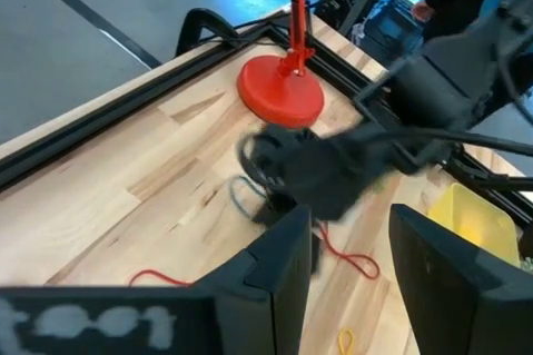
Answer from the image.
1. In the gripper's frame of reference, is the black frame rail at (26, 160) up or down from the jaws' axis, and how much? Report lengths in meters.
Down 0.069 meters.
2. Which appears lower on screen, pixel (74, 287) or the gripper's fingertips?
Pixel (74, 287).
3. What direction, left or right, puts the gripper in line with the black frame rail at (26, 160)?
Left.
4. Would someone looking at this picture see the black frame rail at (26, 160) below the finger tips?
No.
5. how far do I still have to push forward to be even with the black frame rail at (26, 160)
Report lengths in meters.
0.237 meters.
